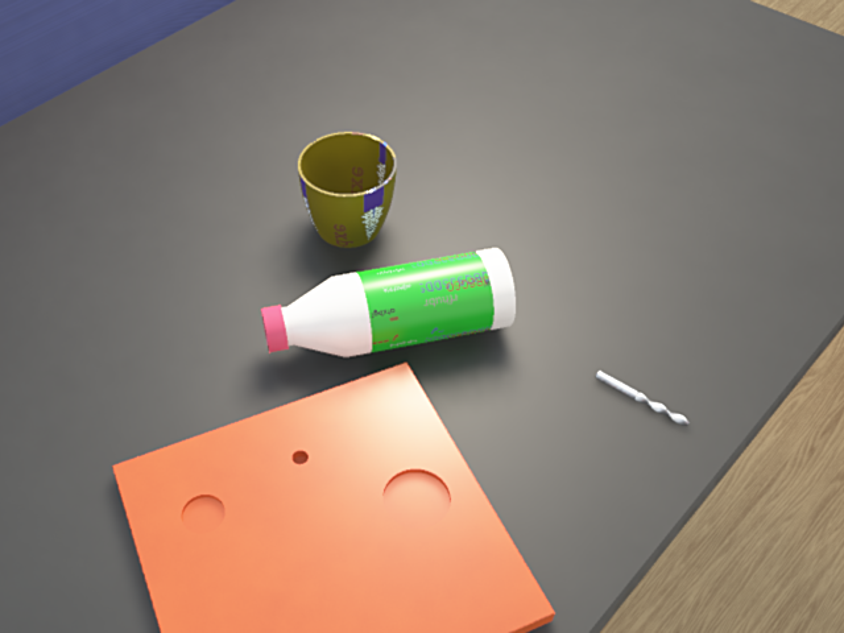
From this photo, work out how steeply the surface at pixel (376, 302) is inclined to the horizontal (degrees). 30 degrees.
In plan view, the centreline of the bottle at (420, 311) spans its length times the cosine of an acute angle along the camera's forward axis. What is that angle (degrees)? 71 degrees.
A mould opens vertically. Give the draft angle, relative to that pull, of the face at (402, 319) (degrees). 30 degrees.
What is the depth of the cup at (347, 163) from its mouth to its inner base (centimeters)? 5.7 centimetres.
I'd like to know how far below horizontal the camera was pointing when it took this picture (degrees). 49 degrees.
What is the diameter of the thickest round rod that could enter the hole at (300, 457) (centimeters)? 1.0 centimetres.
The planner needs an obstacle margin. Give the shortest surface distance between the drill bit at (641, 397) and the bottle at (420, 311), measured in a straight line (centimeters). 6.5 centimetres.
